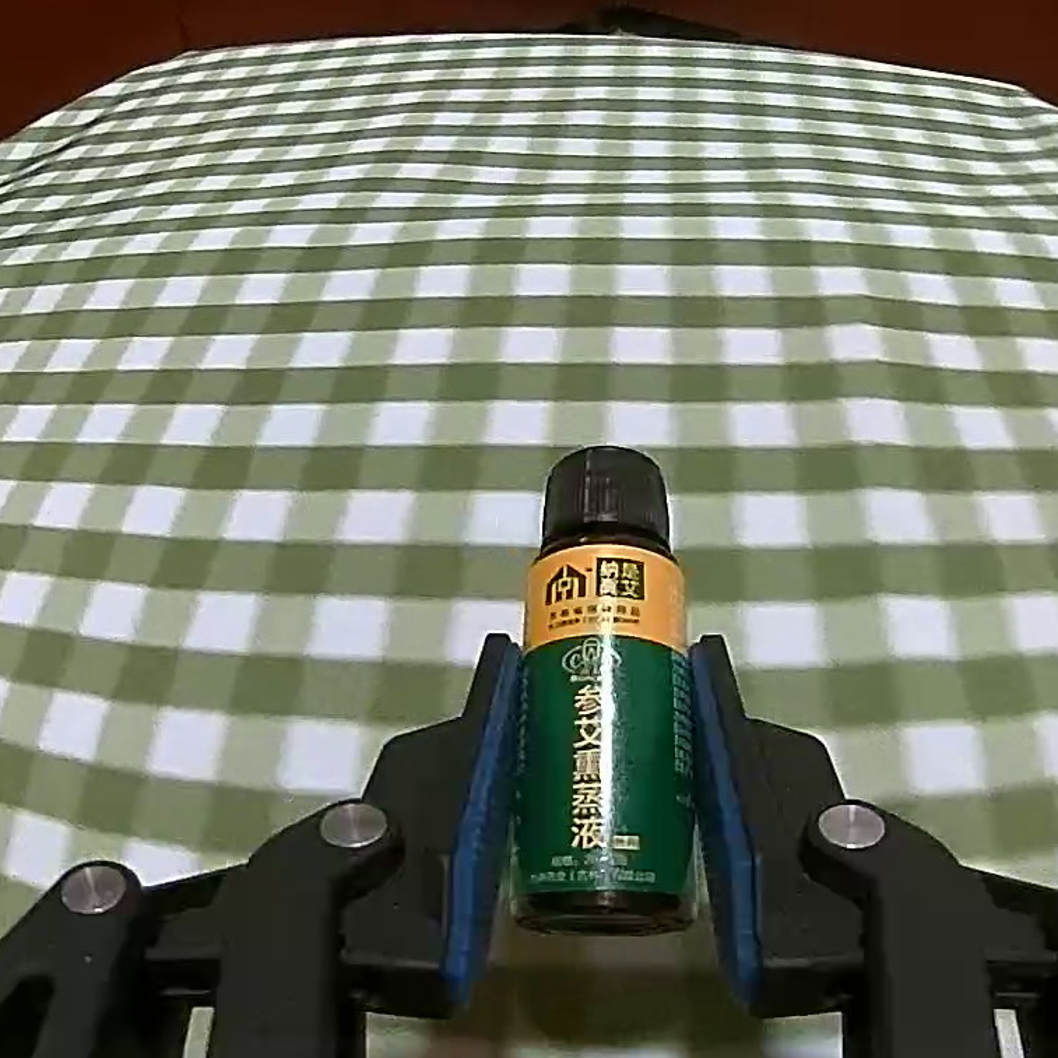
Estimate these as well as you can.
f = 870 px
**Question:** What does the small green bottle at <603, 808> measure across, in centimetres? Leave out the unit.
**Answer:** 2.2

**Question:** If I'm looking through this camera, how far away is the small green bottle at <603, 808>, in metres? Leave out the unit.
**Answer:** 0.099

